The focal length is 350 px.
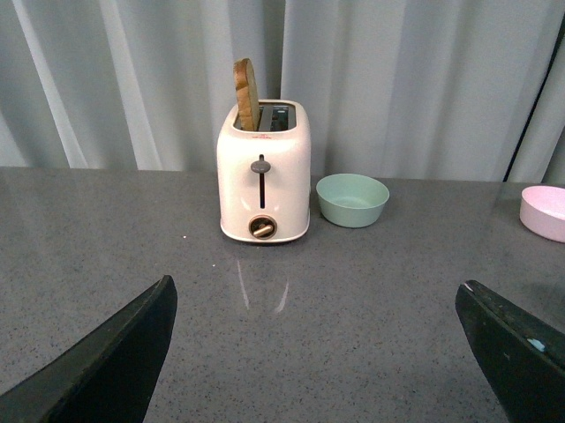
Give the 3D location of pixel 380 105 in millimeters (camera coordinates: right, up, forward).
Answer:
(182, 205, 645)

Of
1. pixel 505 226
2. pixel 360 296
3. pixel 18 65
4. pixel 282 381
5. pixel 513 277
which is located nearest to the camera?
pixel 282 381

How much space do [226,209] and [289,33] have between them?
311 millimetres

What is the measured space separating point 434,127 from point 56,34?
70.9 cm

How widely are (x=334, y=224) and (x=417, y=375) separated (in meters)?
0.282

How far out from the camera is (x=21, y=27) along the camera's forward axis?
60.9 centimetres

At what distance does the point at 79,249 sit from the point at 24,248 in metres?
0.084

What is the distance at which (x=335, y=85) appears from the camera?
0.664 m

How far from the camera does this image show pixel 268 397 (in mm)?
323

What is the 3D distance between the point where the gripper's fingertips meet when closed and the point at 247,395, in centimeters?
27.0

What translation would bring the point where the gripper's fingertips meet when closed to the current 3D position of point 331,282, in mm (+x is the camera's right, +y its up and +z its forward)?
(56, -65, 360)

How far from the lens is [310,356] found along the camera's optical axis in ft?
1.189

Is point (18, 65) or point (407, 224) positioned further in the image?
point (18, 65)

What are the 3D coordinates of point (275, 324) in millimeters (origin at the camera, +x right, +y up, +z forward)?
(-7, -123, 398)

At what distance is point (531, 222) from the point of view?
57.1 centimetres

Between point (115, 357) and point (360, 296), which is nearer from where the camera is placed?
point (115, 357)

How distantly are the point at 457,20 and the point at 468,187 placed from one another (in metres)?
0.311

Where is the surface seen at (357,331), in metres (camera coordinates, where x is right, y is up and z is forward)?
(0.084, -0.129, 0.392)

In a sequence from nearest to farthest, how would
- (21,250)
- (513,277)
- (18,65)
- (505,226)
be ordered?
(513,277)
(21,250)
(505,226)
(18,65)

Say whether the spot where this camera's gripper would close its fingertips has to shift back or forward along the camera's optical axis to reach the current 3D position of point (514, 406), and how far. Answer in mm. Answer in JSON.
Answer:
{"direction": "back", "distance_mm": 23}

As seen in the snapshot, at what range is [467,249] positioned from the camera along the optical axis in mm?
527

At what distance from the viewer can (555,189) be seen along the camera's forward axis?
61.6 centimetres

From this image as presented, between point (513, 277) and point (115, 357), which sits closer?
point (115, 357)

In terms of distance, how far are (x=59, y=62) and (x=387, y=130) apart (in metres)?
0.618

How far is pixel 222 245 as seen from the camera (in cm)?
52.7

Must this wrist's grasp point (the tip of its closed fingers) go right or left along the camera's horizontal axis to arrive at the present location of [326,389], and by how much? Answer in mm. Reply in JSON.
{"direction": "right", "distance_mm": 33}

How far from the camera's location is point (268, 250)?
0.519 m
